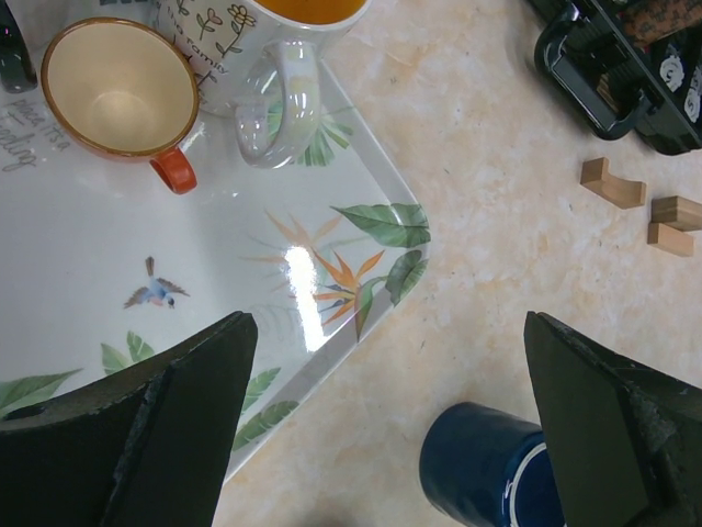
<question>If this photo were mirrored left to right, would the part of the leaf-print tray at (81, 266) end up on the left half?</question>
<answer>no</answer>
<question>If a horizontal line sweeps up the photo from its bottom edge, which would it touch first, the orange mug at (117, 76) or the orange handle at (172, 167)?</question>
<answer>the orange handle</answer>
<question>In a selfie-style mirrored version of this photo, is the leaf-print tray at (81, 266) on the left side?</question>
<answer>no</answer>
